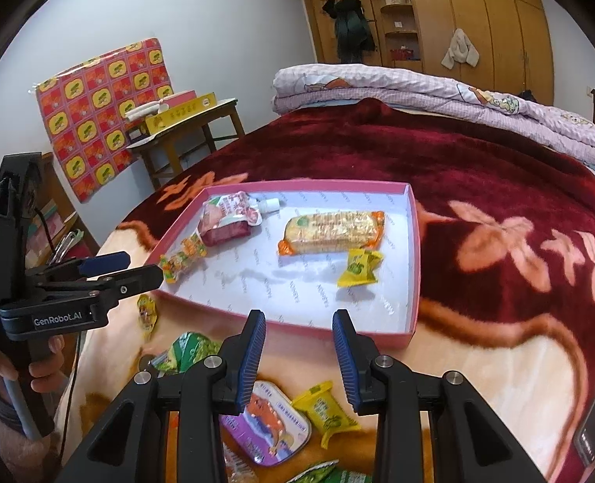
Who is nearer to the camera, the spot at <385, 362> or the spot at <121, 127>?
The spot at <385, 362> is closest.
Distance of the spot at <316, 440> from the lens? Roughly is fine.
It's about 120 millimetres away.
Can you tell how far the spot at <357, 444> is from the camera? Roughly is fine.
Around 112 millimetres.
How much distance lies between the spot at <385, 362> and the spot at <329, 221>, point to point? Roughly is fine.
That's roughly 174 millimetres.
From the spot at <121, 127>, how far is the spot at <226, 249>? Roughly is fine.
It comes to 1387 millimetres.
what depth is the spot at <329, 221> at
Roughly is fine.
Maybe 234 millimetres.
